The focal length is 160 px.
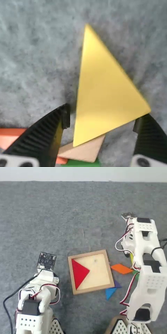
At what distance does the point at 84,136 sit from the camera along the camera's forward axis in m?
0.120

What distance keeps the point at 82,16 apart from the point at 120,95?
51 millimetres

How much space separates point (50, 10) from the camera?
0.081 m

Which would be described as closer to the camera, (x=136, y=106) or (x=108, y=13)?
(x=108, y=13)

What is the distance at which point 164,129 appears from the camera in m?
0.122

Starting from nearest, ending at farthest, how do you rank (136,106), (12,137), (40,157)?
(40,157) < (136,106) < (12,137)

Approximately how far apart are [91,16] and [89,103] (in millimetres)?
53

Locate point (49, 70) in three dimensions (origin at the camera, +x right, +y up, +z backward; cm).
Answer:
(-2.2, 0.9, -10.0)

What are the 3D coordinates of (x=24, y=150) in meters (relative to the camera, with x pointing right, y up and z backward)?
(-0.030, -0.034, -0.078)

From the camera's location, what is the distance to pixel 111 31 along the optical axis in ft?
0.281

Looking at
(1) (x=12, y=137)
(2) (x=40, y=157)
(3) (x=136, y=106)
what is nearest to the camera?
(2) (x=40, y=157)

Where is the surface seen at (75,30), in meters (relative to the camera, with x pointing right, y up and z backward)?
(-0.004, 0.029, -0.086)

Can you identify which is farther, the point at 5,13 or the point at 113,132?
the point at 113,132

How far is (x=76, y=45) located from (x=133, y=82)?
4.3 centimetres

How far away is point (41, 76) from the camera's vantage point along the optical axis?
4.04 inches

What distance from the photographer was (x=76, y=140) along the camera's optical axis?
125mm

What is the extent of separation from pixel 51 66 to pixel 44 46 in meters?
0.013

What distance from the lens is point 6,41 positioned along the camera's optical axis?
0.090 meters

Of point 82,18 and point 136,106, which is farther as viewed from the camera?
point 136,106

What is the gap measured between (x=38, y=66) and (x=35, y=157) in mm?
52

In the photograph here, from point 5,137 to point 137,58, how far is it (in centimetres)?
11.4

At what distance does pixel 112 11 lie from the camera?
8.0 centimetres

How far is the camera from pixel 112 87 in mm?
97
